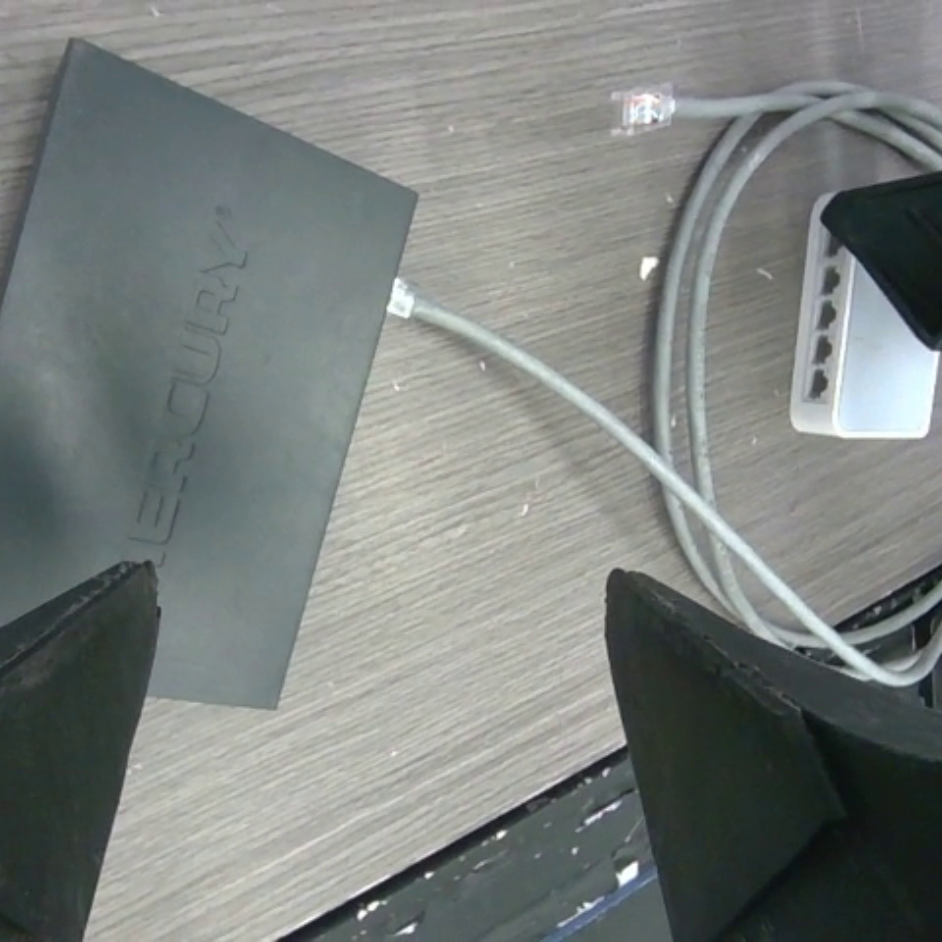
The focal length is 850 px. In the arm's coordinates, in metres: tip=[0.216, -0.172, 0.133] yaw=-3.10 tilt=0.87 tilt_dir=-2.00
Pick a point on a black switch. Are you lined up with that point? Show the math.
Black switch: at (169, 413)
Going straight down, the gripper lands at: (219, 504)
Gap right in the image ~ -0.013 m
Gap up in the image ~ 0.026 m
Image right, in the arm's axes = (cos(yaw), sin(yaw)) = (cos(-3.10), sin(-3.10)) = (-0.999, -0.042)
Image up, in the arm's axes = (-sin(yaw), cos(yaw)) = (0.042, -0.999)
Move = gap right * image right + gap up * image up = -0.013 * (-0.999, -0.042) + 0.026 * (0.042, -0.999) = (0.014, -0.025) m
Goal = tip + move = (0.216, -0.172) + (0.014, -0.025) = (0.230, -0.197) m
Distance to move = sqrt(0.014**2 + (-0.025)**2) = 0.029 m
Lined up (within 0.02 m)? 0.029 >= 0.02, so no
